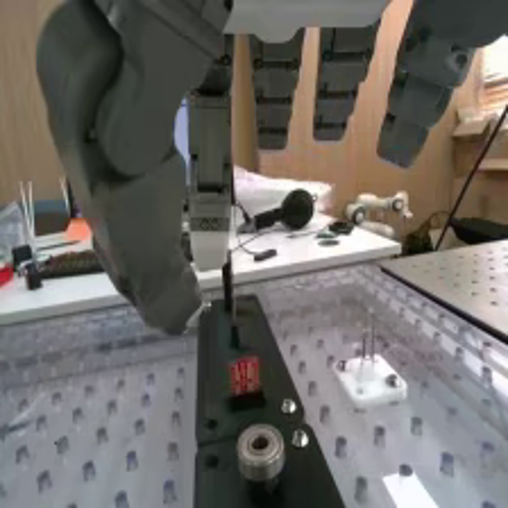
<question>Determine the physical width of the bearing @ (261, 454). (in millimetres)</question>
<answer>22mm</answer>
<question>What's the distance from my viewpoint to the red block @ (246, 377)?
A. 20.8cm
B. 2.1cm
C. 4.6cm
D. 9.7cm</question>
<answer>A</answer>
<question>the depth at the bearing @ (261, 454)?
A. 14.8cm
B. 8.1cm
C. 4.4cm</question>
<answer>A</answer>
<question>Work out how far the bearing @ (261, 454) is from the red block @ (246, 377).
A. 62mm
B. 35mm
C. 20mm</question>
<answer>A</answer>
